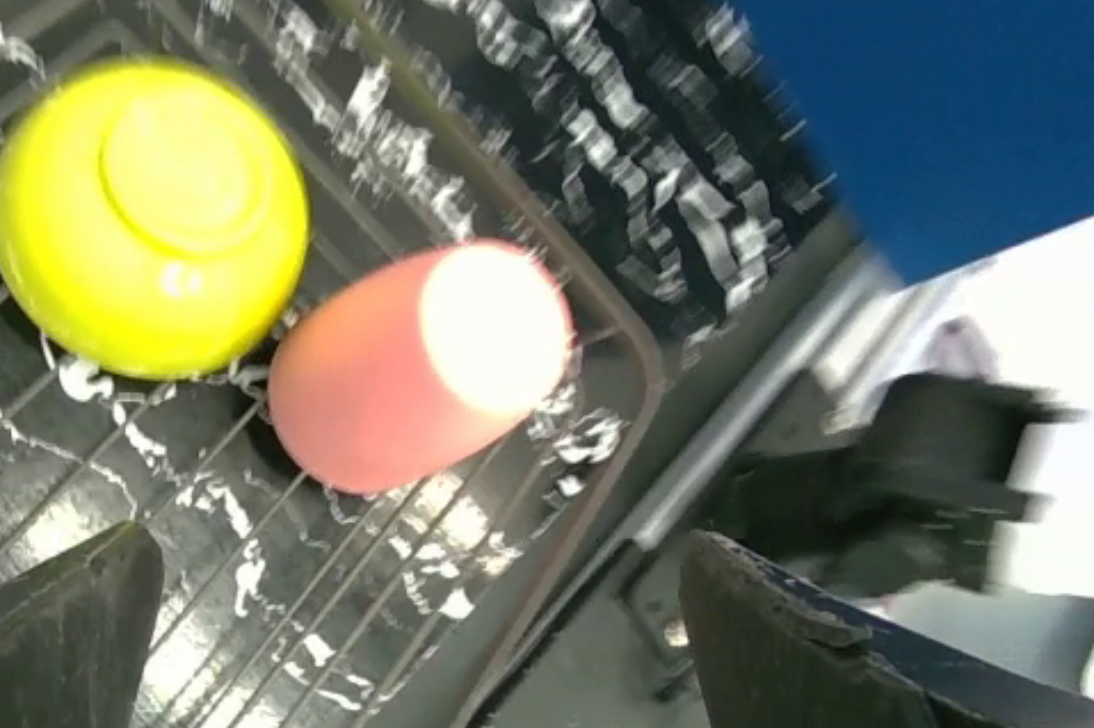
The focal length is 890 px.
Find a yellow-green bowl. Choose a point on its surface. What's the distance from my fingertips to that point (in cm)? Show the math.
Where the fingertips would meet: at (423, 553), depth ≈ 14.9 cm
Yellow-green bowl: at (149, 211), depth ≈ 27.0 cm
Ahead = object depth - fingertip depth = 27.0 - 14.9 = 12.1 cm
Right of the fingertips ≈ -8.5 cm
Down from the fingertips ≈ -8.8 cm
Total distance = √(ahead² + right² + down²) = √(12.1² + (-8.5)² + (-8.8)²) = 17.2 cm
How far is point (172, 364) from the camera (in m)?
0.305
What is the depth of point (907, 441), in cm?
36.1
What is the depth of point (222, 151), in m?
0.280
